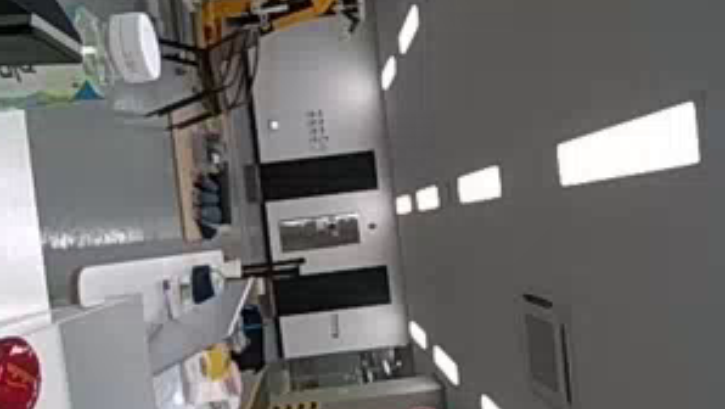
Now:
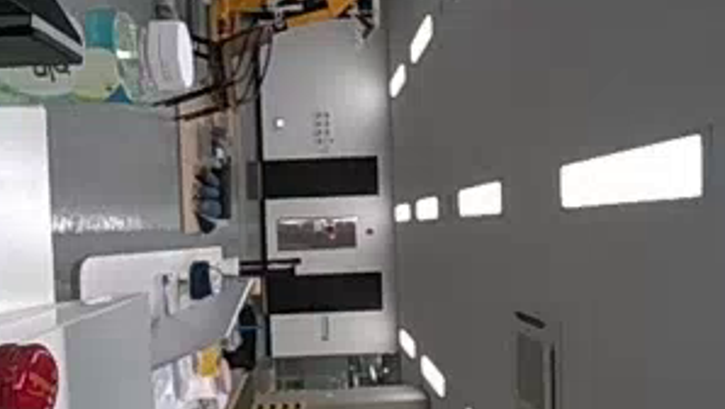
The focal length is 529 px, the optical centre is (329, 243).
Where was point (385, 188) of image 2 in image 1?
[384, 182]
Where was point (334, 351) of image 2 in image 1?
[346, 348]
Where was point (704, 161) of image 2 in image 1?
[699, 128]
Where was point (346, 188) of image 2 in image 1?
[345, 185]
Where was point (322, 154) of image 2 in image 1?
[318, 153]
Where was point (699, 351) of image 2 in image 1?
[708, 319]
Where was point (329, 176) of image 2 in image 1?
[327, 174]
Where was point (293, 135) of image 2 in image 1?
[288, 135]
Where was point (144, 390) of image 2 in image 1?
[141, 389]
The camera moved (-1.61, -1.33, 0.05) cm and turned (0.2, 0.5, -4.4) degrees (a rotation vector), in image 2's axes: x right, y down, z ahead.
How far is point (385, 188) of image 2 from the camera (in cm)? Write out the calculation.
Match in image 1: (384, 182)
Lens distortion: small
With the camera's turn undone = (384, 182) rotated by (-0.2, -0.5, 4.4) degrees = (384, 188)
Shift in x = 384 - 385 = -1 px, too small to triangulate
Depth by eye ~ 761.6 cm
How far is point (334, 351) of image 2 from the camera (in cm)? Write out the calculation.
Match in image 1: (346, 348)
Lens distortion: small
With the camera's turn undone = (346, 348) rotated by (-0.2, -0.5, 4.4) degrees = (333, 351)
Shift in x = 333 - 334 = -1 px, too small to triangulate
Depth by eye ~ 764.0 cm
